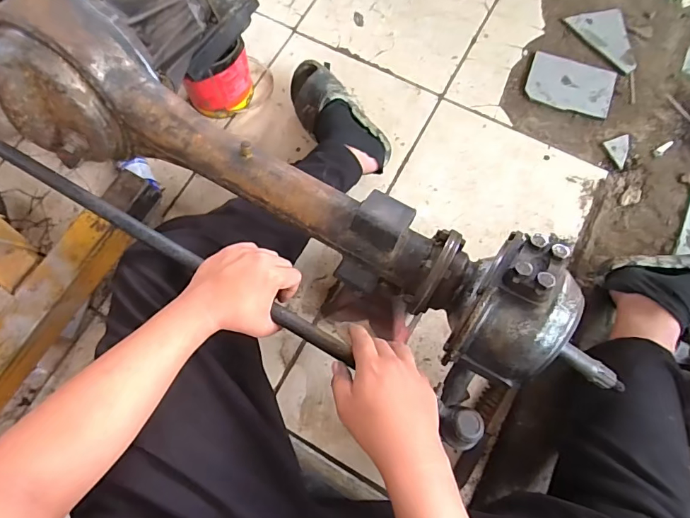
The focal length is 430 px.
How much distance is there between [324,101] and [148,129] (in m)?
0.380

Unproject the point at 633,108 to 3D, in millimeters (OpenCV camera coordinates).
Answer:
(612, -320, 951)

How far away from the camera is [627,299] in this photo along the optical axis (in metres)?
0.751

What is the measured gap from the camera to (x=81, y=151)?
0.637m

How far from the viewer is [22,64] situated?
0.539 meters

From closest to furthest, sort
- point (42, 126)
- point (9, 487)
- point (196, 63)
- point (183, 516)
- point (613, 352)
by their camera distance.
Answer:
point (9, 487), point (183, 516), point (42, 126), point (613, 352), point (196, 63)

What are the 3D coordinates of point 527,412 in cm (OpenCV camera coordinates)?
(31.5, 26.4, 76.4)

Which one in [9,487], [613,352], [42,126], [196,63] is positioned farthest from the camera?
[196,63]

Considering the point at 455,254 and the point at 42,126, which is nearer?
the point at 455,254

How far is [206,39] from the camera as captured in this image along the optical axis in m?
0.778

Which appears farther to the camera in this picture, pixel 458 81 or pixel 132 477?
pixel 458 81

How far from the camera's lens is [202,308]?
483mm

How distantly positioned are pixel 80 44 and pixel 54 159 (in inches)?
18.84

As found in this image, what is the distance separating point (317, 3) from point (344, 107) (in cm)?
34.7

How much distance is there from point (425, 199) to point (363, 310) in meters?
0.311

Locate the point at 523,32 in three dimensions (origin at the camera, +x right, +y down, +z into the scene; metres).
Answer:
(0.403, -0.512, 1.001)

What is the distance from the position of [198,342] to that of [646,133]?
97.6 centimetres

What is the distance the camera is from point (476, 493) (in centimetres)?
75.9

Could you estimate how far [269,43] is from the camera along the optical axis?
3.301ft

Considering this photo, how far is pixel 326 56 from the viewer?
3.310 feet

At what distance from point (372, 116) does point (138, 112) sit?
0.530 metres

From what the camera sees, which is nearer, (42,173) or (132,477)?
(132,477)

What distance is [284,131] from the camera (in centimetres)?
96.7
